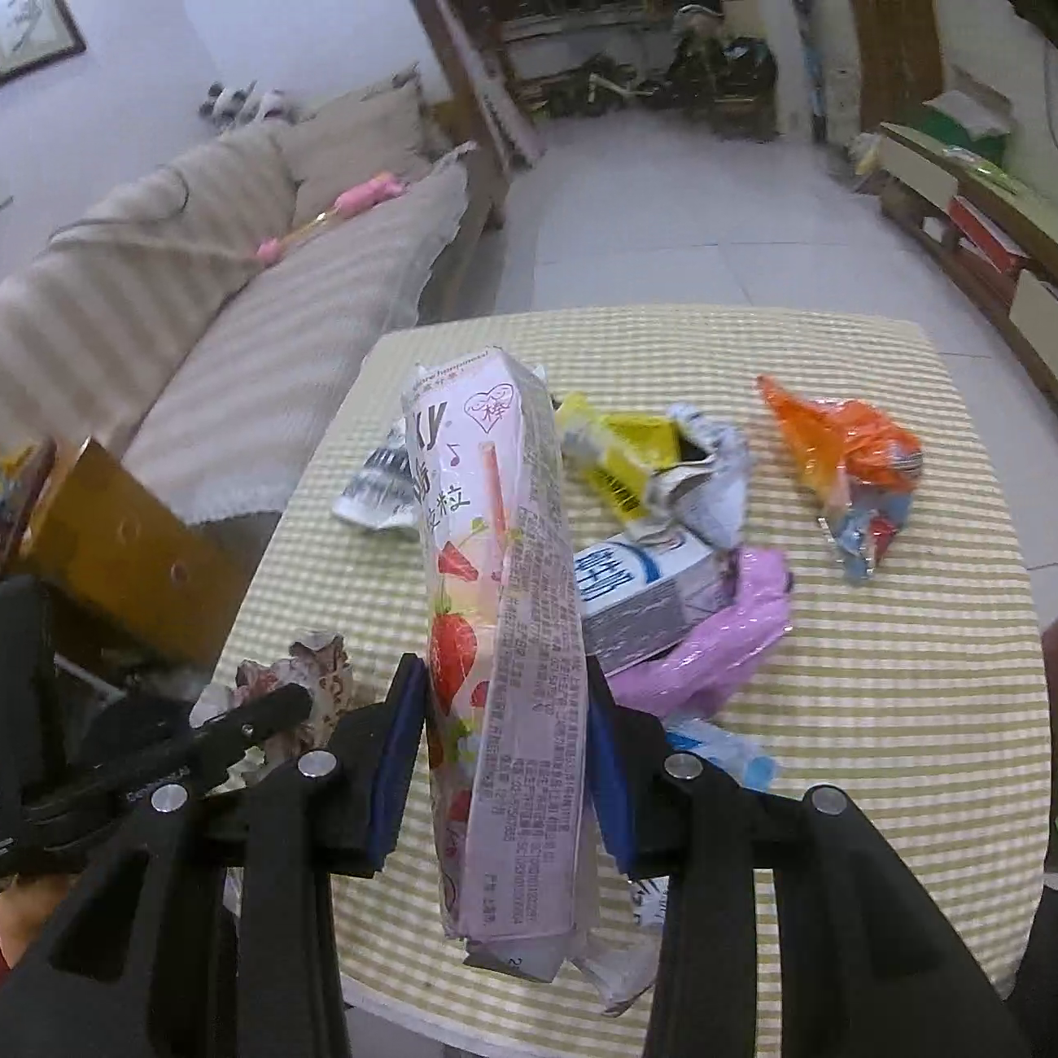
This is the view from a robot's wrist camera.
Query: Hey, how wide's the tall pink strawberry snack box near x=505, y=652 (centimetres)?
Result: ~3.4 cm
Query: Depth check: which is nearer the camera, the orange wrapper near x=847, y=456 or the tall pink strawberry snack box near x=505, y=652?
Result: the tall pink strawberry snack box
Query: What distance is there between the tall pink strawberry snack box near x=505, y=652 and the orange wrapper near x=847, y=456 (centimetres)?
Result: ~22.4 cm
